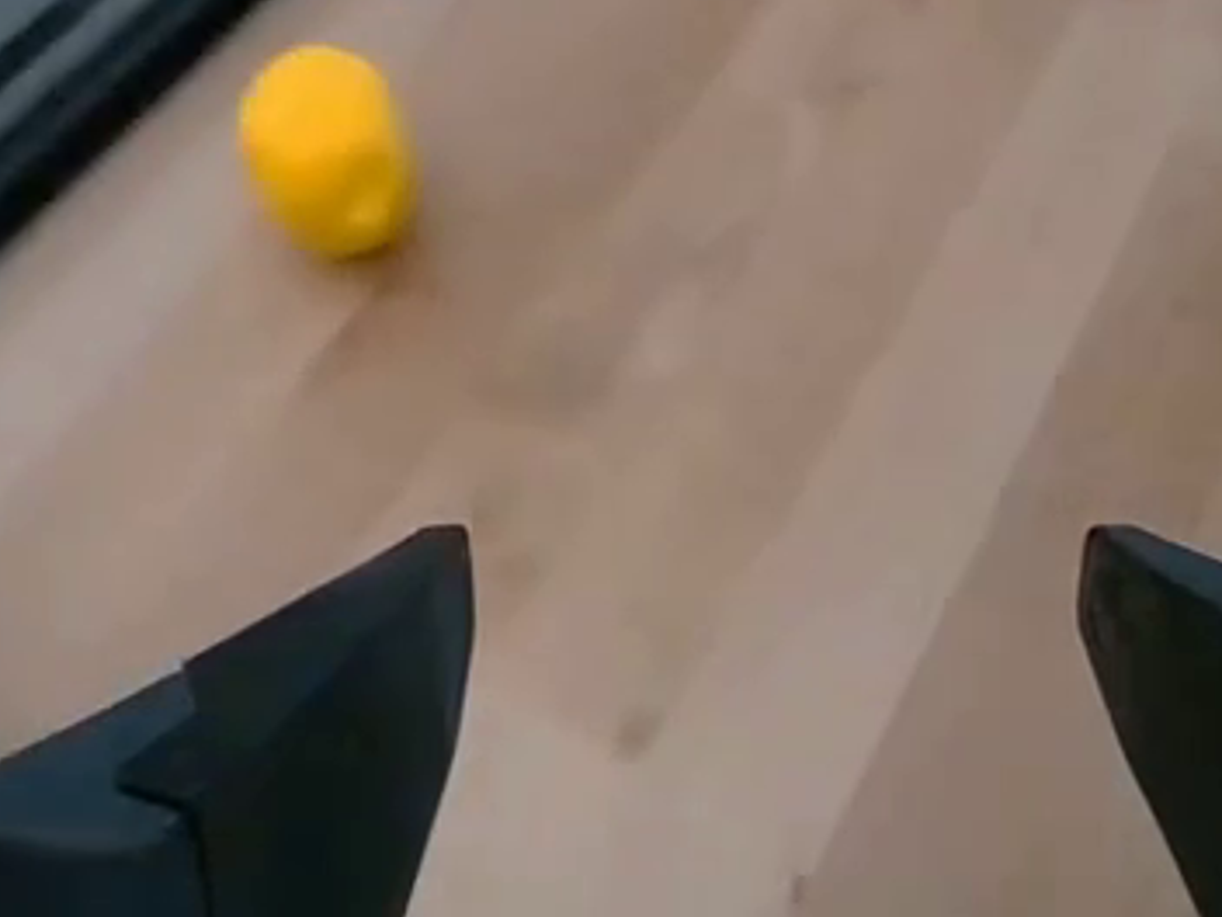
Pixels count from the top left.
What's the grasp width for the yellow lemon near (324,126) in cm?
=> 4.3 cm.
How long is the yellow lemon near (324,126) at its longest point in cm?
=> 6.3 cm.
